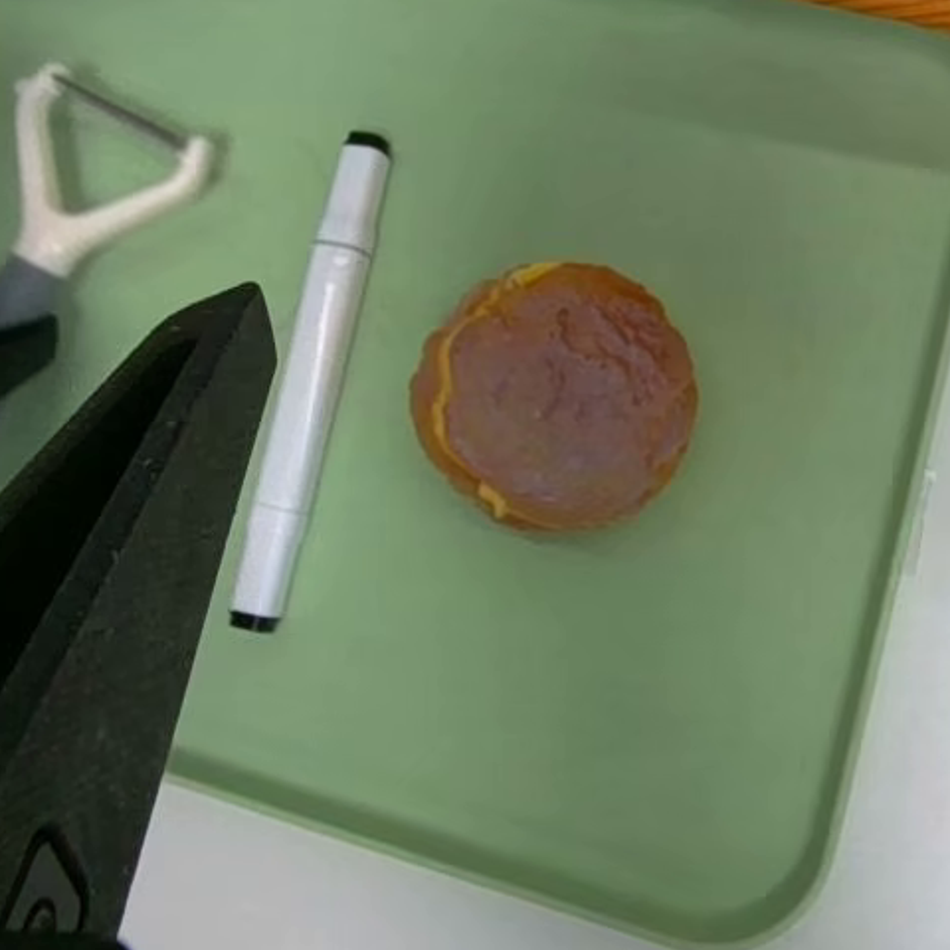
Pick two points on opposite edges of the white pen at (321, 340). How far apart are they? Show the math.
Physical size: about 15.4 cm
Edge pixels: (251, 630), (371, 134)
Apparent size = sqrt((371 - 251)^2 + (630 - 134)^2) = 510 px
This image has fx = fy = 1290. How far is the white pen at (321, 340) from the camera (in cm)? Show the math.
Distance = focal length * physical size / apparent size = 1290 * 15.4 / 510 = 39.0 cm
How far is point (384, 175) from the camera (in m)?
0.401
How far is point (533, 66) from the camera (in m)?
0.408
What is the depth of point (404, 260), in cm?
40.1
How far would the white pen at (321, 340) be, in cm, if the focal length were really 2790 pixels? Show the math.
Distance = focal length * physical size / apparent size = 2790 * 15.4 / 510 = 84.2 cm
